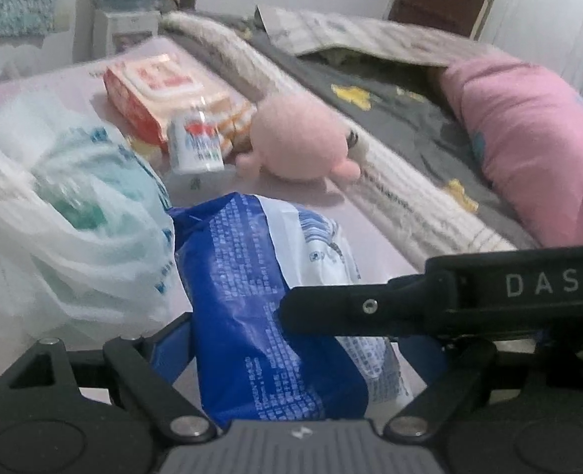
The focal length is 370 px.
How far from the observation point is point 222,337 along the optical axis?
0.117 m

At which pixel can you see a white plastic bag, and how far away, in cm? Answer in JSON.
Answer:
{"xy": [33, 228], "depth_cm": 15.8}

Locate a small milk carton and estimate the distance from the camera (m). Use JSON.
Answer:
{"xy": [195, 141], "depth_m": 0.306}

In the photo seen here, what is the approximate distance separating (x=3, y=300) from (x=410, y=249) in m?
0.334

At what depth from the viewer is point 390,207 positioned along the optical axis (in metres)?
0.375

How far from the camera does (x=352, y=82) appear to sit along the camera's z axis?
1.924ft

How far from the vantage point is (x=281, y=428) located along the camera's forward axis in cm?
6.1

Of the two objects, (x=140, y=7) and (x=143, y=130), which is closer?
(x=143, y=130)

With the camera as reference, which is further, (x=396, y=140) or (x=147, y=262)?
(x=396, y=140)

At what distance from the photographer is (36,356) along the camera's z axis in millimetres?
80

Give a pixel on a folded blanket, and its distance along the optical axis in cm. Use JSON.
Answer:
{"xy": [395, 188], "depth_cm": 38.3}

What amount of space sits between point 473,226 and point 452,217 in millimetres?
26

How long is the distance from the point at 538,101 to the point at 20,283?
0.592 metres

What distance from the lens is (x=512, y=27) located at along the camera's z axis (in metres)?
1.908

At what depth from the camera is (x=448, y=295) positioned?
85 millimetres

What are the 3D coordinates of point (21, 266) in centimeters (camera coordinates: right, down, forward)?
(-14.2, 1.6, 15.7)

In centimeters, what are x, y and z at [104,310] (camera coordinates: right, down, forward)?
(-10.6, 4.1, 18.9)

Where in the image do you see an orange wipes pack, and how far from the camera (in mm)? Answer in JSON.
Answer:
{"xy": [162, 90], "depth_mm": 393}

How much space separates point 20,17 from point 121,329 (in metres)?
1.791

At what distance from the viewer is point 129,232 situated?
0.201m

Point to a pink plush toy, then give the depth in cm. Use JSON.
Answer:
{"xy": [301, 143], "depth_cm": 33.3}

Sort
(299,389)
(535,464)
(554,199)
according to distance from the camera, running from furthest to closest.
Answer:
(554,199) → (299,389) → (535,464)

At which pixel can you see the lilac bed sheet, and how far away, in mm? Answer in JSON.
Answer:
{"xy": [376, 240], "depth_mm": 348}
